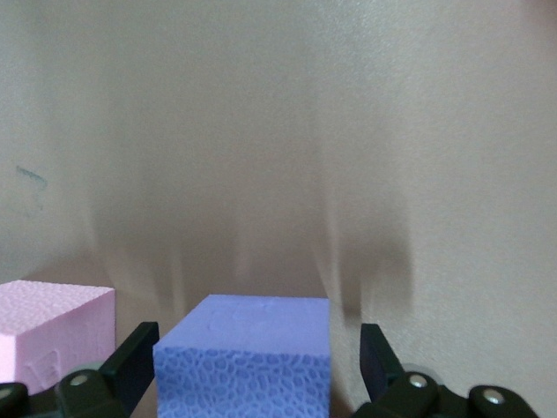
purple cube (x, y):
247,360
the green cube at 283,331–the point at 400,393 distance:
not in this picture
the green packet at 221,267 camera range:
no green packet in view
